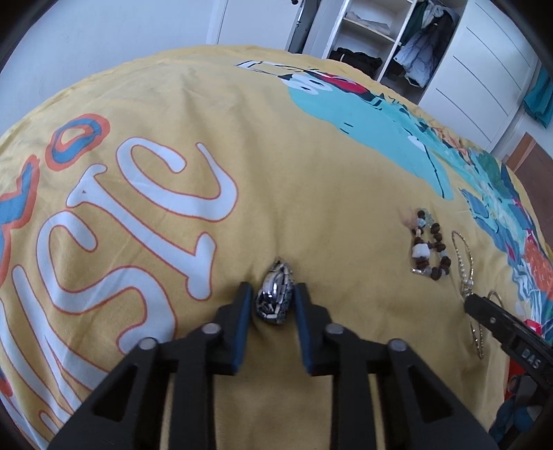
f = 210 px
Q: Which is nearer to us in this shot, the yellow bed cover at [311, 172] or the metal watch at [274, 299]? Reply in plain English.
A: Weighing the yellow bed cover at [311, 172] against the metal watch at [274, 299] for camera distance, the nearer is the metal watch.
Q: Between the yellow bed cover at [311, 172] and the metal watch at [274, 299], how far is it, in m? Reply in plain English.
A: Measured point to point, the metal watch at [274, 299] and the yellow bed cover at [311, 172] are 0.11 metres apart.
